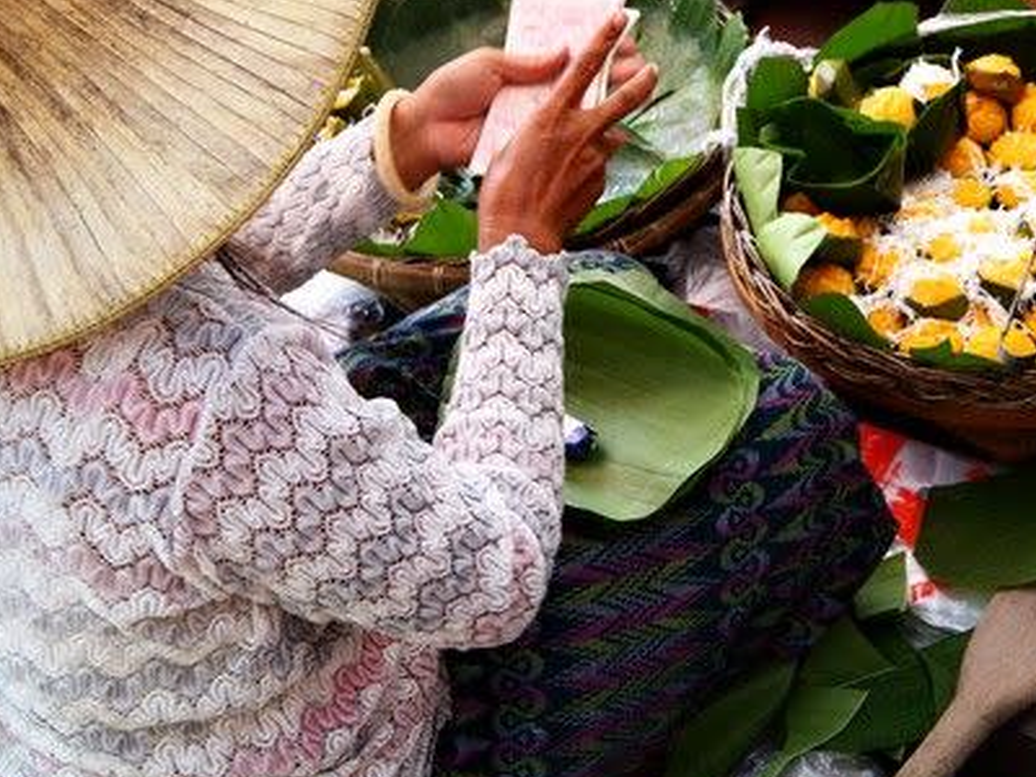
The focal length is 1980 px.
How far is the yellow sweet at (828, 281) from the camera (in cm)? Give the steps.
Opposite edges: (795, 288), (855, 287)
Real size ≈ 7.5 cm
Apparent size = √((855 - 795)² + (288 - 287)²) = 60 px
Distance from the camera = focal length × real size / apparent size = 1980 × 7.5 / 60 = 247.5 cm
